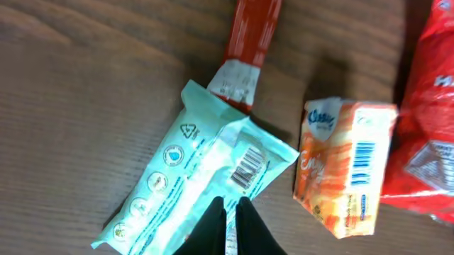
Report the 3D vector pointing from the gripper's fingertips to the boxy orange tissue pack. Axes: x right, y down, z forward. Units: centimetres. (6.3, -1.4, 2.6)
